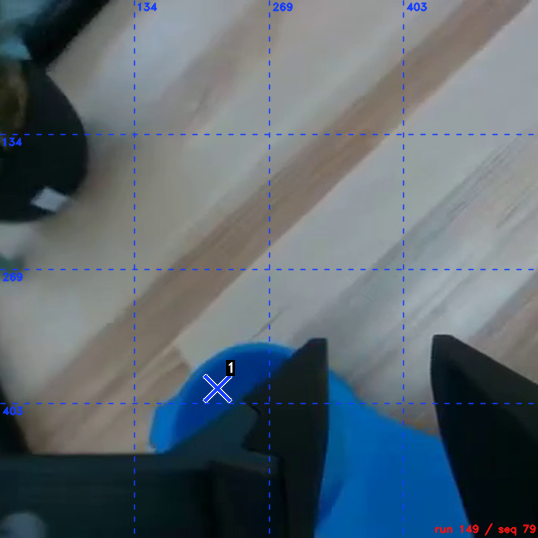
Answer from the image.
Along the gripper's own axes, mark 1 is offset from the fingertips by 56 millimeters to the left, 52 millimeters down and 66 millimeters forward.
